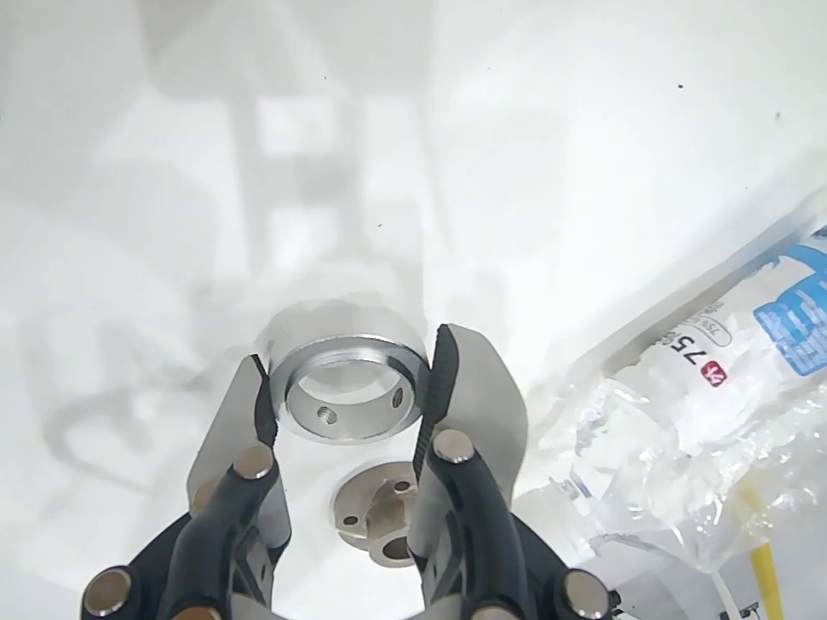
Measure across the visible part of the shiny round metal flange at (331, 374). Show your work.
True size ≈ 4.3 cm
Opposite edges: (269, 379), (428, 367)
Size in pixels = √((428 − 269)² + (379 − 367)²) = 159 px
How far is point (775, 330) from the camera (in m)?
0.121
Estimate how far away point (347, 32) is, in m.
0.094
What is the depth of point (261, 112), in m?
0.100
